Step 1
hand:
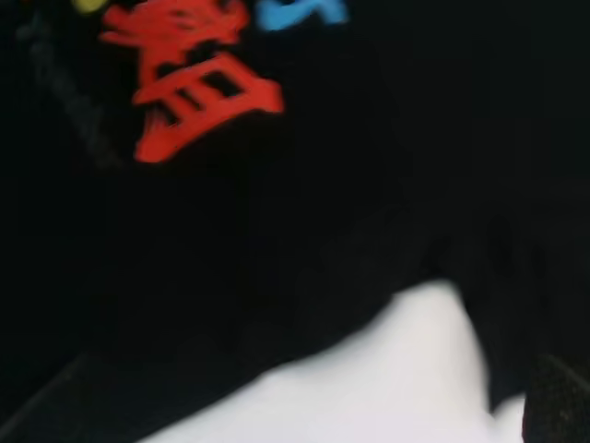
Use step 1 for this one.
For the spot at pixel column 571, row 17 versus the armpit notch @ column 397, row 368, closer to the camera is the spot at pixel column 571, row 17.
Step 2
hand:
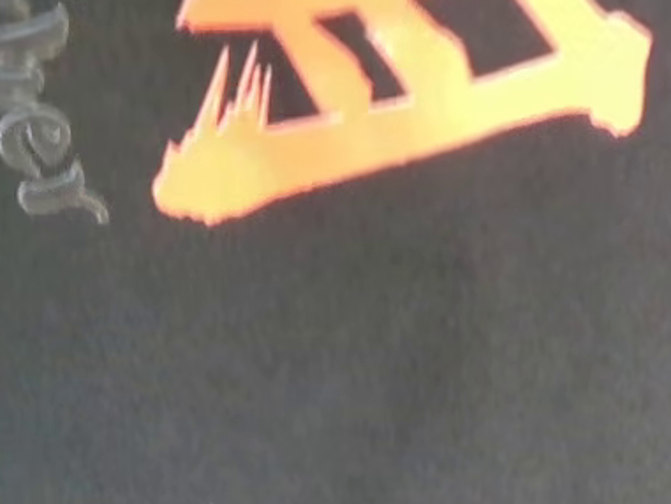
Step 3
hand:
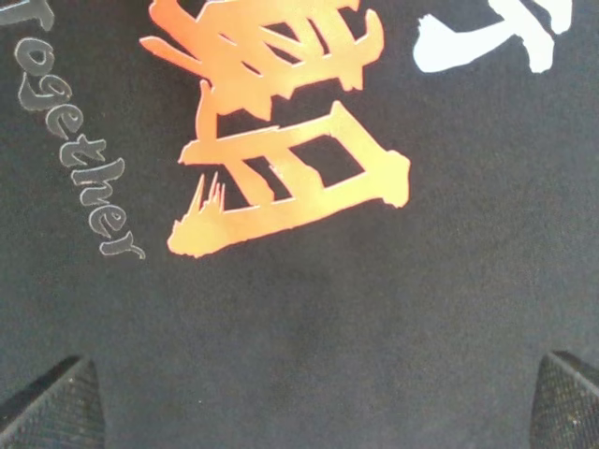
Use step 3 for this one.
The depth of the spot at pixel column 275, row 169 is seventeen centimetres.
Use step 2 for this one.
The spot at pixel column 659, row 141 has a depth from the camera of sixteen centimetres.
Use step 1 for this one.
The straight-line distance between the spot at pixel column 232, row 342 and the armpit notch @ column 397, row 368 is nine centimetres.
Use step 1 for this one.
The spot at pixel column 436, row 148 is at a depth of twenty-seven centimetres.
